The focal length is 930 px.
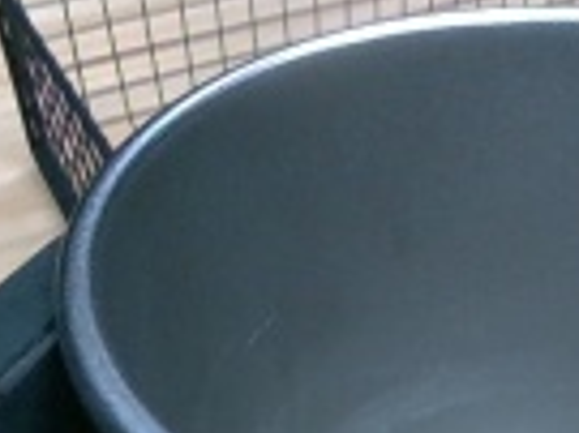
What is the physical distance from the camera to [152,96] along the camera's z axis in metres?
0.380

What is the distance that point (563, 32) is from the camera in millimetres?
98

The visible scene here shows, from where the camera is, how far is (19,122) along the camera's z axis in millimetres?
370

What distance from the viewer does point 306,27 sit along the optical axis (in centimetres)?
41.8

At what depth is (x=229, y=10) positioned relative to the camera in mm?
431

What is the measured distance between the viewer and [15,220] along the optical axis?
0.325 meters
